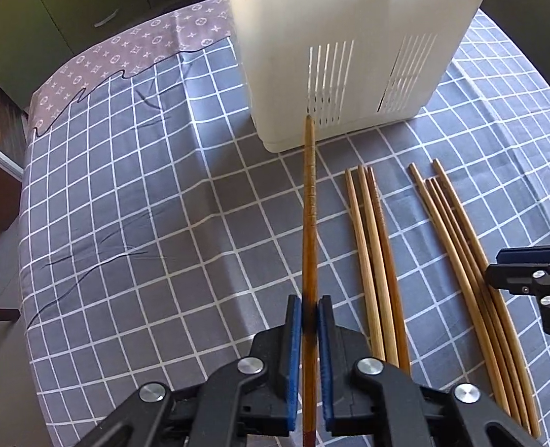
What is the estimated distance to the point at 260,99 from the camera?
16.4 cm

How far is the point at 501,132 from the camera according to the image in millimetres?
217

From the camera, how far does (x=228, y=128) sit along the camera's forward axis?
23.5 centimetres

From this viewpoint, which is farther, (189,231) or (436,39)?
(189,231)

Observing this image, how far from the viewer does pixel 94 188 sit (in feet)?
0.754

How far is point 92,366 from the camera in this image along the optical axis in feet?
0.603

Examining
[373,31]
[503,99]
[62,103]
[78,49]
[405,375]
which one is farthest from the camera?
[78,49]

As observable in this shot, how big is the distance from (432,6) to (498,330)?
207 mm

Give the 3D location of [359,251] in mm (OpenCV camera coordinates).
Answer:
(54, 18, 194)

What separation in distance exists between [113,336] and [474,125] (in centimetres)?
33.4

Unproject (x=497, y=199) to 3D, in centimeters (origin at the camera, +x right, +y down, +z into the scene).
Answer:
(17.4, -2.0, 20.1)

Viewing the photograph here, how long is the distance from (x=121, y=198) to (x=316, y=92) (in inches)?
6.46

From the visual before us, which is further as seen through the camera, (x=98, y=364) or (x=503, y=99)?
(x=503, y=99)

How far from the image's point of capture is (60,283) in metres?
0.206

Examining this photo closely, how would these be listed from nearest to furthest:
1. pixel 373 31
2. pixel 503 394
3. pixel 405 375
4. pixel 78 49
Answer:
pixel 405 375
pixel 373 31
pixel 503 394
pixel 78 49

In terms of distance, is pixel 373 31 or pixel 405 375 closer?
pixel 405 375

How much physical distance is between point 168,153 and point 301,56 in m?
0.138

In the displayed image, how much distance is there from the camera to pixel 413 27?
0.128 m

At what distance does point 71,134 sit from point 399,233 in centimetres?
30.8

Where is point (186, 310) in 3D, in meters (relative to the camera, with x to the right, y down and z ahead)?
(-0.058, 0.056, 0.193)

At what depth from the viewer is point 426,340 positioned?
6.85 inches

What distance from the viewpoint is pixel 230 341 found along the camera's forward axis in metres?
0.185

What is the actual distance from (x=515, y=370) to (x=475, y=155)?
0.570 feet
